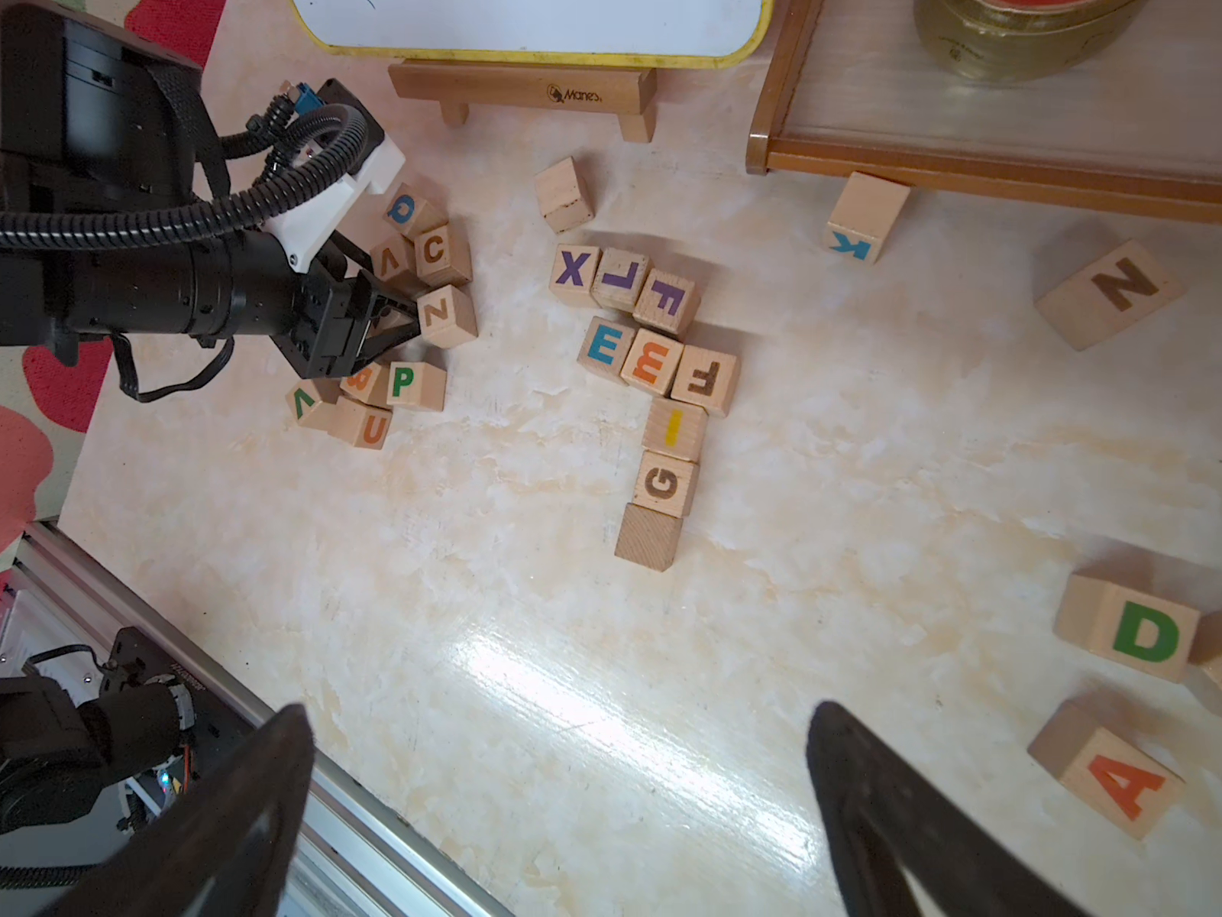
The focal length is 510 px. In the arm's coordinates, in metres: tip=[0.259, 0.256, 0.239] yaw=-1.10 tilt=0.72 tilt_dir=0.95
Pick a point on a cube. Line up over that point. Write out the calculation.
Cube: pixel (1119, 622)
Where the gripper would land: (697, 600)
Offset right in the picture: about 0.174 m
Offset up in the picture: about 0.002 m
Picture right, in the arm's axes = (cos(yaw), sin(yaw)) = (cos(-1.10), sin(-1.10)) = (0.454, -0.891)
Picture up, in the arm's axes = (-sin(yaw), cos(yaw)) = (0.891, 0.454)
Move = offset right * picture right + offset up * picture up = 0.174 * (0.454, -0.891) + 0.002 * (0.891, 0.454) = (0.081, -0.154) m
Target = tip + move = (0.259, 0.256) + (0.081, -0.154) = (0.340, 0.102) m
Length of the move = sqrt(0.081^2 + (-0.154)^2) = 0.174 m
Already lined up (within 0.02 m)? 0.174 >= 0.02, so no
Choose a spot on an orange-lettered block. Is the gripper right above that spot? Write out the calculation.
Orange-lettered block: pixel (651, 367)
Where the gripper would land: (697, 600)
Offset right in the picture: about -0.017 m
Offset up in the picture: about 0.125 m
Picture right, in the arm's axes = (cos(yaw), sin(yaw)) = (cos(-1.10), sin(-1.10)) = (0.454, -0.891)
Picture up, in the arm's axes = (-sin(yaw), cos(yaw)) = (0.891, 0.454)
Move = offset right * picture right + offset up * picture up = -0.017 * (0.454, -0.891) + 0.125 * (0.891, 0.454) = (0.104, 0.072) m
Target = tip + move = (0.259, 0.256) + (0.104, 0.072) = (0.363, 0.328) m
Length of the move = sqrt(0.104^2 + 0.072^2) = 0.126 m
Lined up (within 0.02 m)? 0.126 >= 0.02, so no
